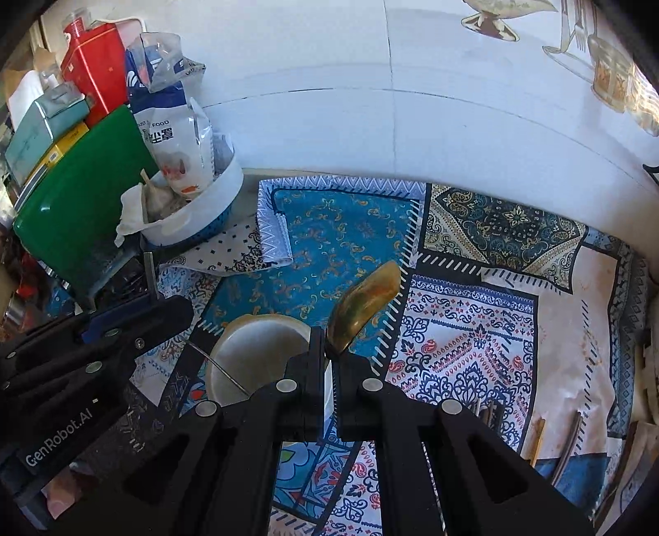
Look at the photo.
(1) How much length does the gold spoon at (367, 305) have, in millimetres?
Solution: 45 mm.
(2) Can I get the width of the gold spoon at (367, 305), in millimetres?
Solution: 16 mm.
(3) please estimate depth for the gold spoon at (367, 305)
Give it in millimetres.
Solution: 100 mm.
